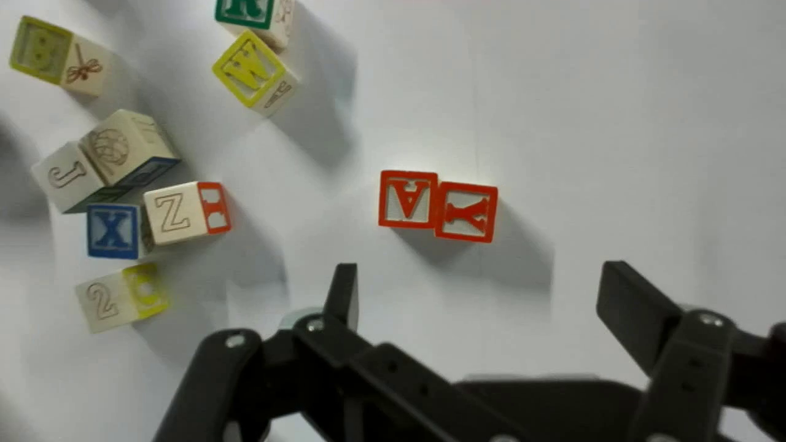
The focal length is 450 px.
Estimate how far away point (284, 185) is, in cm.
26.6
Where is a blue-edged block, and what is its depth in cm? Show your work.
Pixel: (118, 226)
Endpoints: (87, 231), (145, 231)
Size in pixels = 145 − 87 = 58 px
Actual size ≈ 3.1 cm
Depth = focal length × actual size ÷ size in pixels = 450 × 3.1 ÷ 58 = 24.1 cm
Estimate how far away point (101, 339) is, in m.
0.280
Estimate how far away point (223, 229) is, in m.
0.258
